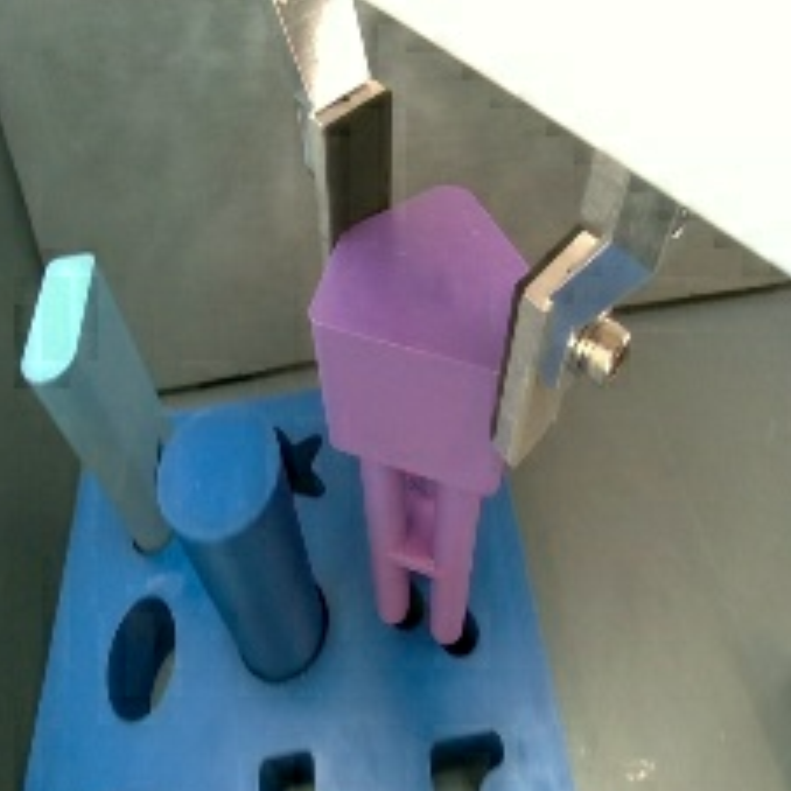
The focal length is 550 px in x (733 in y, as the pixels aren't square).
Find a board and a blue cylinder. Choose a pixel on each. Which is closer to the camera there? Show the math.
Board: at (169, 775), depth ≈ 23.2 cm
Blue cylinder: at (246, 540), depth ≈ 17.3 cm
Compare the depths: 17.3 < 23.2
Answer: blue cylinder
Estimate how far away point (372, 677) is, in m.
0.248
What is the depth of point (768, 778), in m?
0.268
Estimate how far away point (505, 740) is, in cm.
23.3
